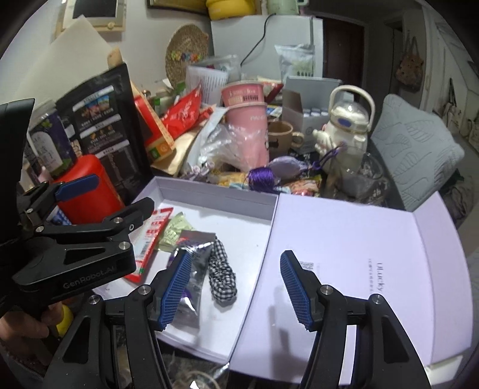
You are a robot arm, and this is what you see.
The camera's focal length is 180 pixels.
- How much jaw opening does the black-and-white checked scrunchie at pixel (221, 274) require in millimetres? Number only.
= 28
